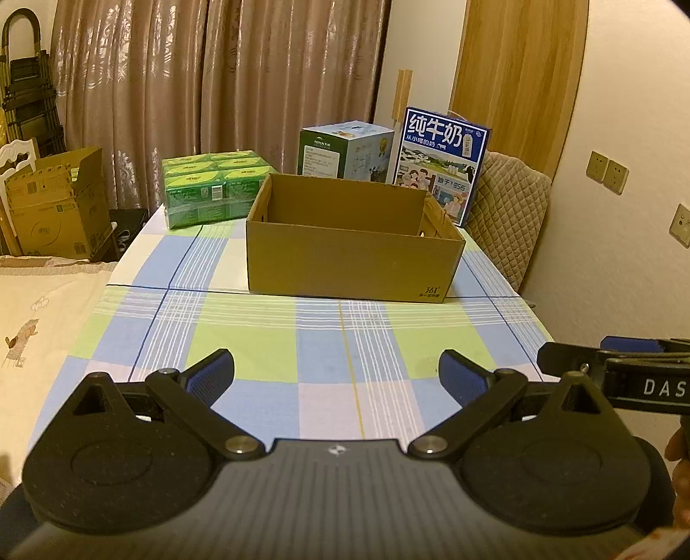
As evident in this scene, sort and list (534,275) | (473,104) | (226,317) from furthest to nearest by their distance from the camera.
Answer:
(534,275) → (473,104) → (226,317)

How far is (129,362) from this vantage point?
0.35 metres

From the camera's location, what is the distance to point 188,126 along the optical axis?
1405 millimetres

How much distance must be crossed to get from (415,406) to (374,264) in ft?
0.72

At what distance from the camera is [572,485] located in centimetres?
3.7

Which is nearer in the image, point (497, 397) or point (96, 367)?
point (497, 397)

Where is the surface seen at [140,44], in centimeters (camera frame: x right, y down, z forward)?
(-99.4, -116.7, 108.5)

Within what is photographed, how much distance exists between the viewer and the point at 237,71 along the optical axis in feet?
4.16

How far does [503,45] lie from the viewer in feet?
2.18

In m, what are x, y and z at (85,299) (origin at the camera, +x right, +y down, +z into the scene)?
(-0.765, 0.078, 0.760)

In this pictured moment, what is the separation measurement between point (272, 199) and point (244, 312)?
10.48 inches

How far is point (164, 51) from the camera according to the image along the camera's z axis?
1.14 m

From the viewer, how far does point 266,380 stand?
37.3 cm

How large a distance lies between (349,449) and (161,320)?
17.86 inches

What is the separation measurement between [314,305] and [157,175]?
1.51 m

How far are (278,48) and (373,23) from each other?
483 millimetres

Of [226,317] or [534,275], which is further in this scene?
[534,275]

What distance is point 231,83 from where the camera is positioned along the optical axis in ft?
4.30

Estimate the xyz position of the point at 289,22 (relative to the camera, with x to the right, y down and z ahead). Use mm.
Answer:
(-227, -1204, 1180)

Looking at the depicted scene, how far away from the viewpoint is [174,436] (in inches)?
2.25

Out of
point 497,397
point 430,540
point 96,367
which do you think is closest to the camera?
point 430,540

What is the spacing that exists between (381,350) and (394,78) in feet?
3.98

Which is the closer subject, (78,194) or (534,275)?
(78,194)
